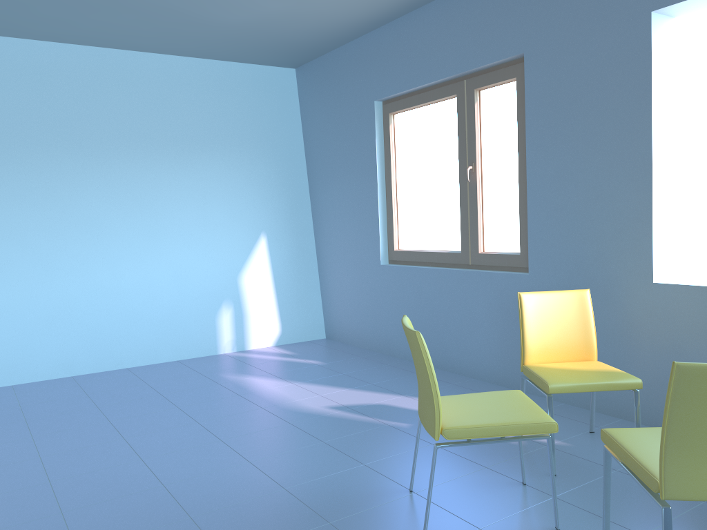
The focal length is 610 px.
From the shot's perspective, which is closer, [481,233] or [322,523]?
[322,523]

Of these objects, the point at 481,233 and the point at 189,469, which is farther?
the point at 481,233

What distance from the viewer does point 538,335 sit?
112 inches

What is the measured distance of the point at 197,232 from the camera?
5.06 metres

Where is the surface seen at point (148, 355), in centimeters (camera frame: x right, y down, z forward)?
(-162, 72, 483)

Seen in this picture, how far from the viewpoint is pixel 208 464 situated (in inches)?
109

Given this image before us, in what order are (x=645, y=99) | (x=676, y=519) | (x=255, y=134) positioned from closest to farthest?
(x=676, y=519)
(x=645, y=99)
(x=255, y=134)

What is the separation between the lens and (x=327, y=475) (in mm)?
2587

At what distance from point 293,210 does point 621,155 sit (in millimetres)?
3154

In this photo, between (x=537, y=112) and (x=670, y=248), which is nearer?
(x=670, y=248)

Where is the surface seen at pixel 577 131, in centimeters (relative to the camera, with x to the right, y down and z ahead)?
(118, -70, 322)

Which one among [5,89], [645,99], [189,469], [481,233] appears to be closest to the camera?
[189,469]

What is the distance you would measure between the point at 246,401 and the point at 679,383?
2.70m

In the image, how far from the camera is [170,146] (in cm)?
501

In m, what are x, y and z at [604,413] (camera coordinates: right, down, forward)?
(1.32, 0.78, 3.21)

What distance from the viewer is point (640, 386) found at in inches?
97.4

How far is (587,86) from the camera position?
124 inches

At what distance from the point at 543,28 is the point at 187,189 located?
3.02 metres

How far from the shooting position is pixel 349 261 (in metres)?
5.18

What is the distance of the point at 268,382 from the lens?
414cm

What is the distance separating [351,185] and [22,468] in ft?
10.3

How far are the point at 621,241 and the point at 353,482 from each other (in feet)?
5.79

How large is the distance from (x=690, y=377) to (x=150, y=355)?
4163 millimetres
